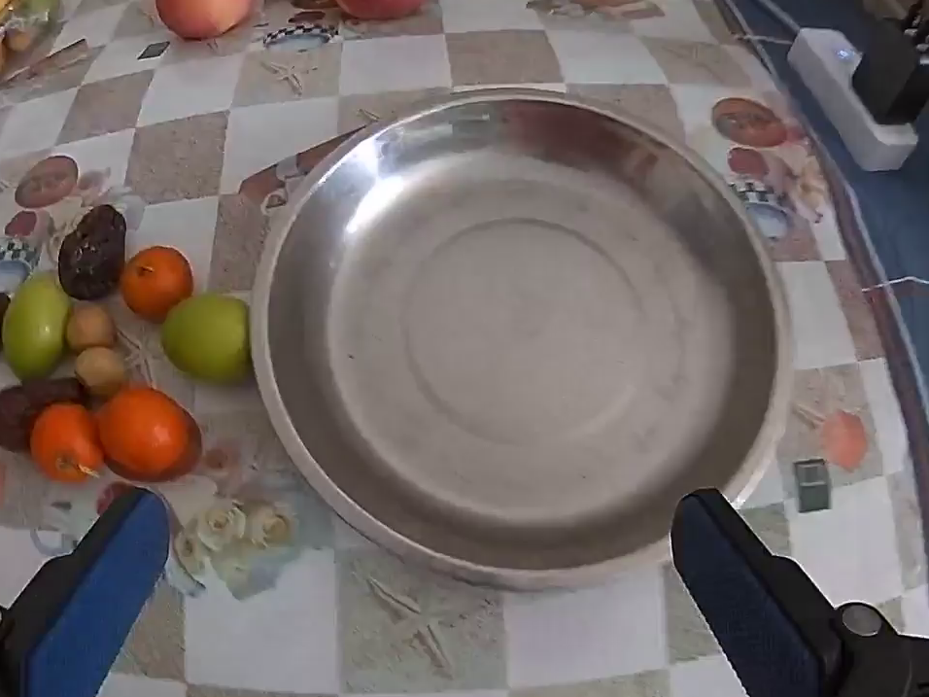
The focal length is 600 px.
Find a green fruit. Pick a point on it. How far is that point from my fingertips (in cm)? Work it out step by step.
Where the fingertips would meet: at (421, 486), depth ≈ 12.9 cm
Green fruit: at (205, 335), depth ≈ 26.1 cm
Ahead = object depth - fingertip depth = 26.1 - 12.9 = 13.2 cm
Right of the fingertips ≈ -9.7 cm
Down from the fingertips ≈ -3.0 cm
Straight-line distance = sqrt(ahead^2 + right^2 + down^2) = sqrt(13.2^2 + (-9.7)^2 + (-3.0)^2) = 16.7 cm
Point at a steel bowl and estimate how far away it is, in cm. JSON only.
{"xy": [518, 318], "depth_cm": 28.4}
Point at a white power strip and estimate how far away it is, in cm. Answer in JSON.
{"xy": [820, 55], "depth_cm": 32.4}
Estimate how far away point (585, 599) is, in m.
0.222
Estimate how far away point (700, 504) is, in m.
0.094
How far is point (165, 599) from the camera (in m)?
0.235
